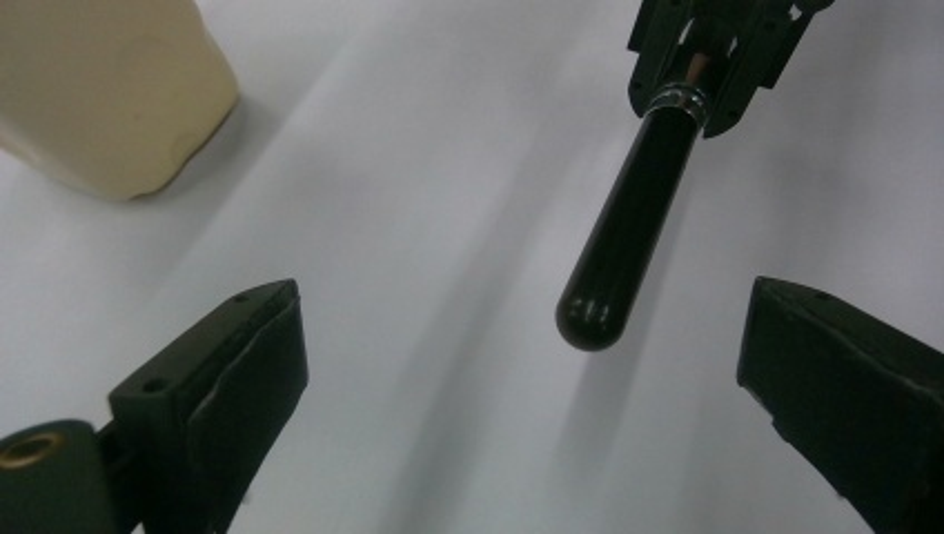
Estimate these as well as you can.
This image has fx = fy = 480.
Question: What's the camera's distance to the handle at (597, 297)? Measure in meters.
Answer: Somewhere near 0.113 m.

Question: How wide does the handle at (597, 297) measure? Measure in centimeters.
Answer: Looks like 1.5 cm.

